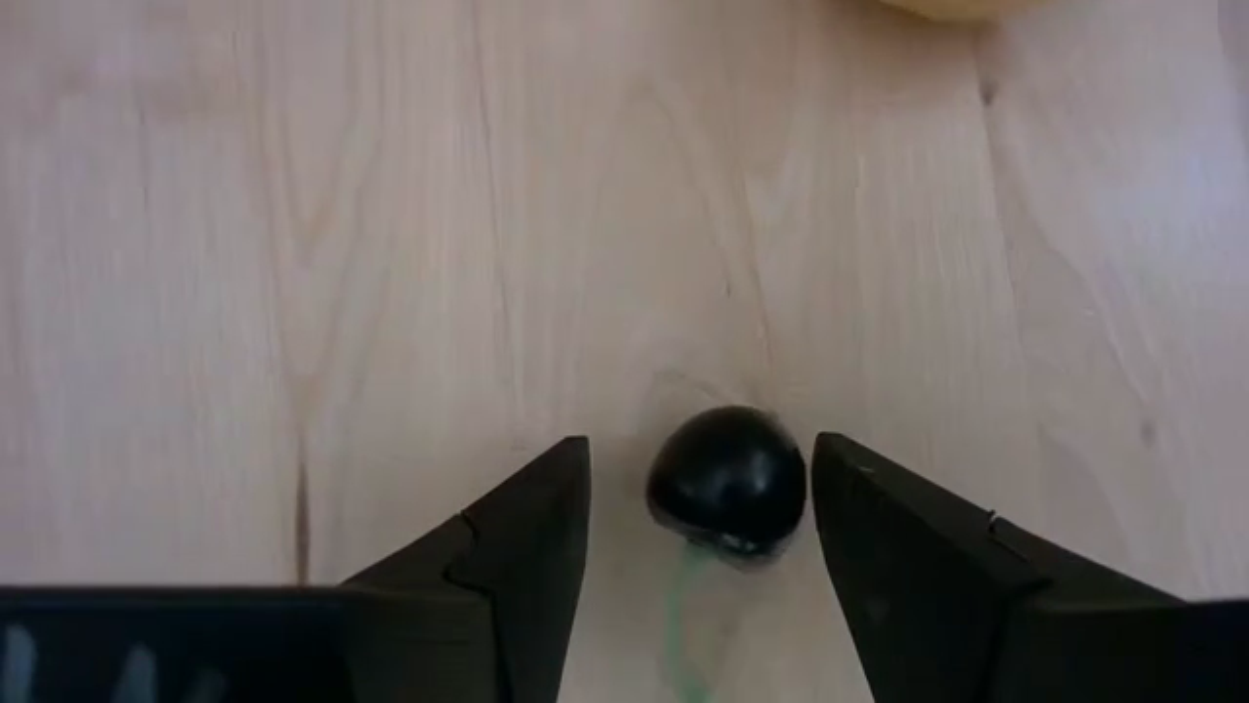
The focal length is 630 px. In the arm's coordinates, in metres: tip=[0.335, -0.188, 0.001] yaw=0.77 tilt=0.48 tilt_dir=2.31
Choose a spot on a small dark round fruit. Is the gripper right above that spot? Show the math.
Small dark round fruit: at (726, 479)
Spot straight below the gripper: (688, 468)
Gap right in the picture ≈ 0.005 m
Gap up in the picture ≈ -0.002 m
Picture right, in the arm's axes = (cos(yaw), sin(yaw)) = (cos(0.77), sin(0.77)) = (0.718, 0.696)
Picture up, in the arm's axes = (-sin(yaw), cos(yaw)) = (-0.696, 0.718)
Move = gap right × picture right + gap up × picture up = 0.005 × (0.718, 0.696) + (-0.002) × (-0.696, 0.718) = (0.005, 0.002) m
Target = tip + move = (0.335, -0.188) + (0.005, 0.002) = (0.340, -0.186) m
Length of the move = √(0.005² + 0.002²) = 0.005 m
Lined up (within 0.02 m)? 0.005 < 0.02, so yes
